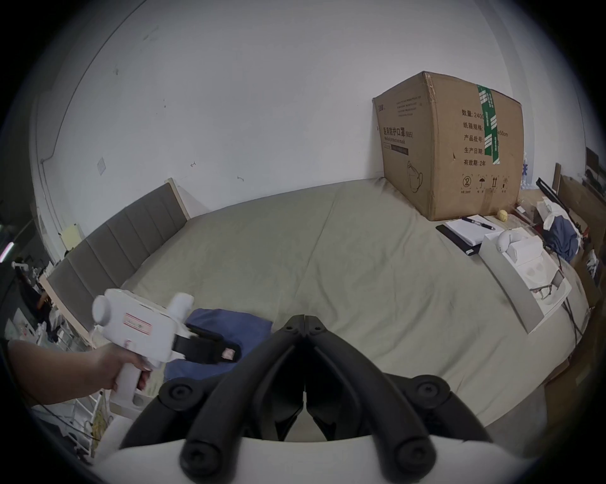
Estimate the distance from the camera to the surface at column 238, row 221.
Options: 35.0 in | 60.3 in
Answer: 35.0 in
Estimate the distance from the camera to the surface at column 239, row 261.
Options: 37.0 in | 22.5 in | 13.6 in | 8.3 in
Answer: 22.5 in
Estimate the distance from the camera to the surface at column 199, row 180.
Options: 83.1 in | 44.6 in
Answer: 44.6 in
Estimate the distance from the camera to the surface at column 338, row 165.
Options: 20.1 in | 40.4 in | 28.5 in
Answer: 40.4 in
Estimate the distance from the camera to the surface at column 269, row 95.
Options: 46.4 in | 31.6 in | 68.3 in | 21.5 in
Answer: 31.6 in
